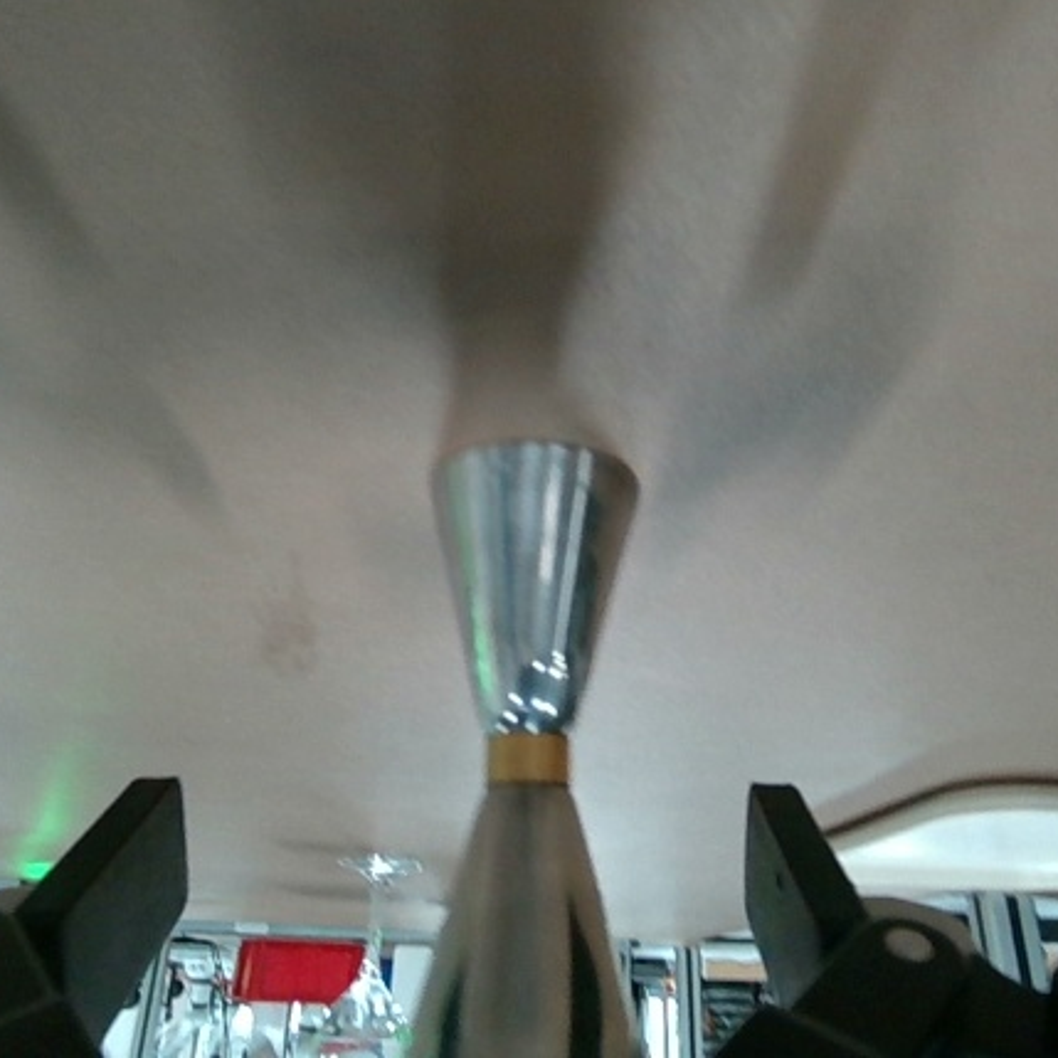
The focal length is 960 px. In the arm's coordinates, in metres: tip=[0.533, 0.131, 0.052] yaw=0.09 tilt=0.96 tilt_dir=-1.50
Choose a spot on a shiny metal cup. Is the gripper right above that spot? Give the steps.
Shiny metal cup: at (531, 514)
Spot straight below the gripper: (472, 686)
Error right in the picture ≈ 0.011 m
Error up in the picture ≈ 0.023 m
Picture right, in the arm's axes = (cos(yaw), sin(yaw)) = (cos(0.09), sin(0.09)) = (0.996, 0.090)
Picture up, in the arm's axes = (-sin(yaw), cos(yaw)) = (-0.090, 0.996)
Move = error right · picture right + error up · picture up = 0.011 · (0.996, 0.090) + 0.023 · (-0.090, 0.996) = (0.009, 0.024) m
Target = tip + move = (0.533, 0.131) + (0.009, 0.024) = (0.542, 0.155) m
Distance to move = √(0.009² + 0.024²) = 0.026 m
Lined up (within 0.02 m)? 0.026 ≥ 0.02, so no
